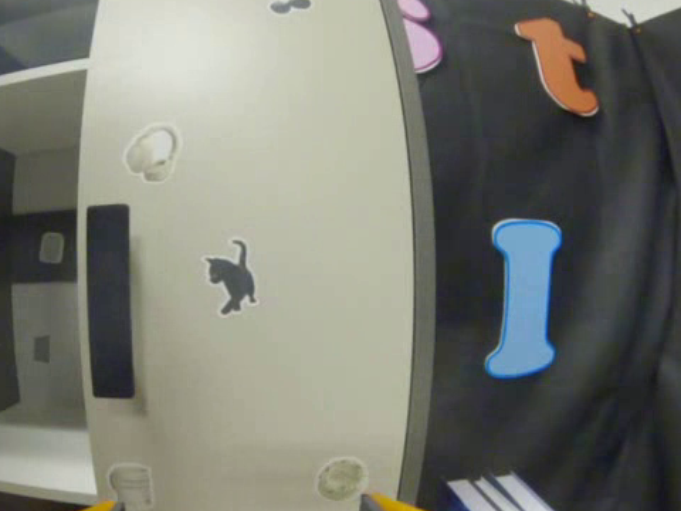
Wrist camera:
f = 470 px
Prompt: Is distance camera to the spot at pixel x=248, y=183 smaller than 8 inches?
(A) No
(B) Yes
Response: (A)

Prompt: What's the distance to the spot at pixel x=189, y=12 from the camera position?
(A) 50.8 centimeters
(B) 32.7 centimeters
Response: (B)

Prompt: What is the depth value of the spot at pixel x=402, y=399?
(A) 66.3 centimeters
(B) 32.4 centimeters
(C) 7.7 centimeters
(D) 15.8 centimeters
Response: (B)

